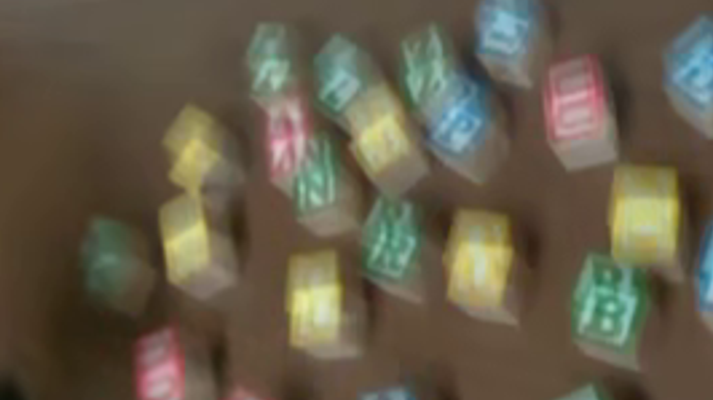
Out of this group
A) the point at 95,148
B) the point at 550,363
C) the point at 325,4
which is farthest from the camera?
the point at 95,148

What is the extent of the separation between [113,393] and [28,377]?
8.0 centimetres

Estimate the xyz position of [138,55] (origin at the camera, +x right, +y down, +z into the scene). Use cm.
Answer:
(-16.8, -11.4, 68.7)

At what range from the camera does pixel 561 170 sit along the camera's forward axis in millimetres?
457

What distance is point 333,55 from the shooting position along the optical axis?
0.576 m

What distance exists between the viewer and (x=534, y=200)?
45.8cm

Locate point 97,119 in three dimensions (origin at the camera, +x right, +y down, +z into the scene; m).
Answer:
(-0.194, -0.063, 0.678)

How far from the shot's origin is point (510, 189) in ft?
1.535

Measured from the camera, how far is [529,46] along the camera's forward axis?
0.475 m

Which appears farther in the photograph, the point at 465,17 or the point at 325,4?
the point at 325,4

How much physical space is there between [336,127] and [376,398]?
184 mm

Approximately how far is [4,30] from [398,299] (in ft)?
1.689

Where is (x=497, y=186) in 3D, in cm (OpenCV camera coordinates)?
(7.8, -0.8, 47.3)

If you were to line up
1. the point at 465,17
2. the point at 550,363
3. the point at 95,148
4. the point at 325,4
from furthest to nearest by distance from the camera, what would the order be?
1. the point at 95,148
2. the point at 325,4
3. the point at 465,17
4. the point at 550,363

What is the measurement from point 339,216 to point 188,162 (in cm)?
11.4

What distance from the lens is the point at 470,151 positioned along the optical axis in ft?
1.513

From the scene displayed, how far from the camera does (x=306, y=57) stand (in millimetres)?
584

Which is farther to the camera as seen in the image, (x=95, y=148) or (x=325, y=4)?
(x=95, y=148)

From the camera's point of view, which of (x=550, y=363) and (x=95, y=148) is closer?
(x=550, y=363)

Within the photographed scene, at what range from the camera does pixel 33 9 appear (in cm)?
79.6

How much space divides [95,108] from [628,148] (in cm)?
42.3

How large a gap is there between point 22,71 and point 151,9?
138 mm

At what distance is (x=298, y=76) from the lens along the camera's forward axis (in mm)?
564
